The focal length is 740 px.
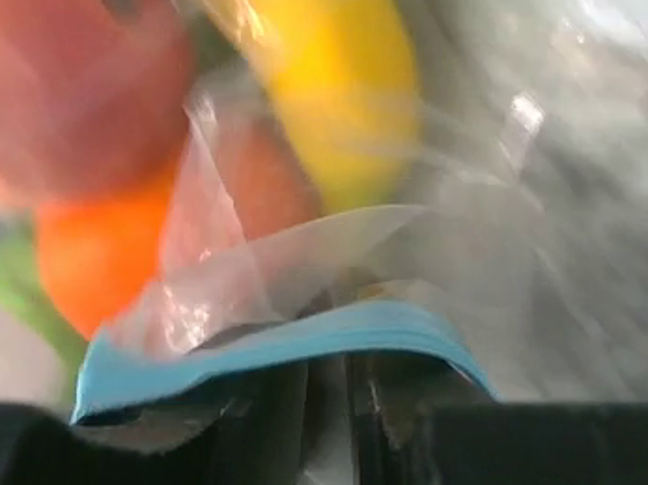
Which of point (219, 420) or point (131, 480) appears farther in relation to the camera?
point (219, 420)

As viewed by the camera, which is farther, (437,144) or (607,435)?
(437,144)

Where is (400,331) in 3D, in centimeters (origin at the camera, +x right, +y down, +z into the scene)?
(1.1, 1.2, 10.5)

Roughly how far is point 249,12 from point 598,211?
84mm

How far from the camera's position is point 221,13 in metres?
0.15

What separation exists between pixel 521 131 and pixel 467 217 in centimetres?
2.3

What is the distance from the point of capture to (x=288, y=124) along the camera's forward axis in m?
0.15

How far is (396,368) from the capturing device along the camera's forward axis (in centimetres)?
9.2

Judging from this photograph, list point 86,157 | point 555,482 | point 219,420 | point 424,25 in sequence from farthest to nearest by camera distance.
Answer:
point 424,25, point 86,157, point 219,420, point 555,482

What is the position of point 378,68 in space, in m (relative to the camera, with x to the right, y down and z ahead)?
(0.012, -0.038, 0.155)

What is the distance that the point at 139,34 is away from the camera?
0.15 metres

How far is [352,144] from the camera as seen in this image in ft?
0.51

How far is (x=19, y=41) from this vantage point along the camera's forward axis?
0.14 metres

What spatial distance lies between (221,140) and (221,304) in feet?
0.14

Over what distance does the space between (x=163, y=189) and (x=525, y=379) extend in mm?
97

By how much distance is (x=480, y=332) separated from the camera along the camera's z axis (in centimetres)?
17.2

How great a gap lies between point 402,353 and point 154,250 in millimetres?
69

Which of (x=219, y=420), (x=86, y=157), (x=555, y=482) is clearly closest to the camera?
(x=555, y=482)

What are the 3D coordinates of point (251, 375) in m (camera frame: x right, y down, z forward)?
(-0.009, 0.016, 0.091)

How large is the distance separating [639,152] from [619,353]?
0.149ft

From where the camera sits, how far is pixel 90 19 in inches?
5.78

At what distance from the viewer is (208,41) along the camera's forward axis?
156 mm

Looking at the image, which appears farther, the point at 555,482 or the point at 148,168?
the point at 148,168
